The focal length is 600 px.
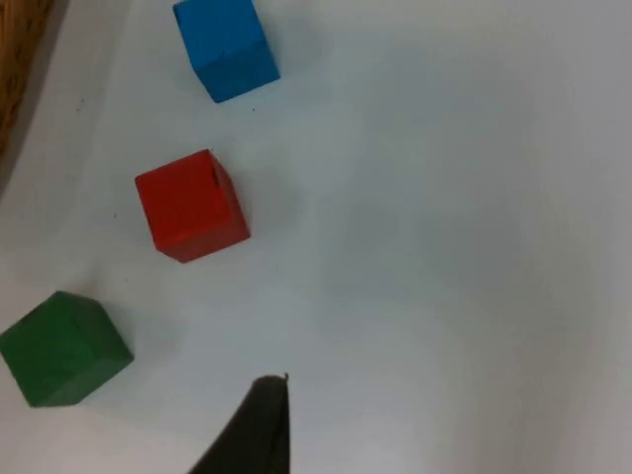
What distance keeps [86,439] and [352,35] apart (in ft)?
1.07

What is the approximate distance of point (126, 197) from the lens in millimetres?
421

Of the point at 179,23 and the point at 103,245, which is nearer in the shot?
the point at 179,23

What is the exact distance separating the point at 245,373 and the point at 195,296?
0.202 feet

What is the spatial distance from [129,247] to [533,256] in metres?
0.27

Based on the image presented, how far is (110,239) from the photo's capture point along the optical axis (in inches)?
16.39

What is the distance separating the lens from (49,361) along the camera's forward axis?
352 mm

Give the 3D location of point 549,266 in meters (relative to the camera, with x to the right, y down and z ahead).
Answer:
(0.144, 0.007, 0.373)

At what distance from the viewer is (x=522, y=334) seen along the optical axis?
367mm

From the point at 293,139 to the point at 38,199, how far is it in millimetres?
187

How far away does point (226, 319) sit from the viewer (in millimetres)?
393

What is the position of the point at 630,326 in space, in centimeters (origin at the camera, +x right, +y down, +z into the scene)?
(18.7, 4.3, 36.0)

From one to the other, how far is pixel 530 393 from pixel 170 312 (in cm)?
23.1

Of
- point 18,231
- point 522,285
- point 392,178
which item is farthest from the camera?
point 18,231

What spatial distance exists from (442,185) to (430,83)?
0.07 metres

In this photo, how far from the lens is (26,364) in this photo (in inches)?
13.94

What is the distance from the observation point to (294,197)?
405 mm

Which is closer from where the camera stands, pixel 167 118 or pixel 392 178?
pixel 392 178

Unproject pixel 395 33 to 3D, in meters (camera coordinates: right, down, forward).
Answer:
(0.056, -0.154, 0.421)

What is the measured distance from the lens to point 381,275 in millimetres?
386

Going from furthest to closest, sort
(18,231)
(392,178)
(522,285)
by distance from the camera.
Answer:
(18,231), (392,178), (522,285)

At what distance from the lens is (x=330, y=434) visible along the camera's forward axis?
369 mm

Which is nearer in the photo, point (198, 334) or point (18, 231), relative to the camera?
point (198, 334)
